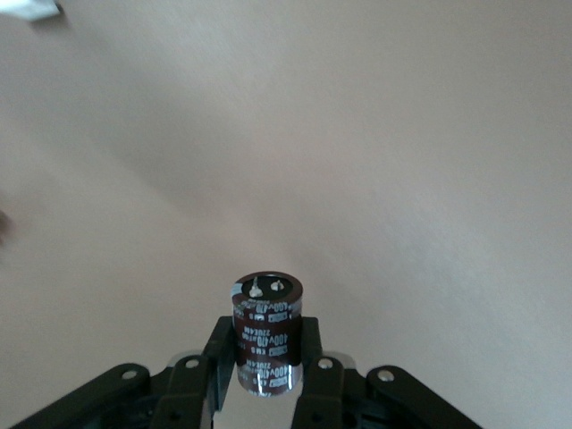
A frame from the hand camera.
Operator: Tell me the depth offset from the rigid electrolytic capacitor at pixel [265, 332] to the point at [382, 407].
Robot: -0.032 metres.
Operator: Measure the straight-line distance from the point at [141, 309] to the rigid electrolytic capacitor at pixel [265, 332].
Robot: Straight line: 0.204 metres.
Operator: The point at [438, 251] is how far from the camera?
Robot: Approximately 0.288 metres.
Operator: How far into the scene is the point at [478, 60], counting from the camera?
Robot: Somewhere near 0.248 metres.
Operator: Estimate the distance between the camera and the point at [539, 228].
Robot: Approximately 0.284 metres.
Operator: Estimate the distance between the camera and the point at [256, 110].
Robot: That's 0.255 metres.
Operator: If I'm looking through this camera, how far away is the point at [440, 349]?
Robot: Estimated at 0.315 metres.
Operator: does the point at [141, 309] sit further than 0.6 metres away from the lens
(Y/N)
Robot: N
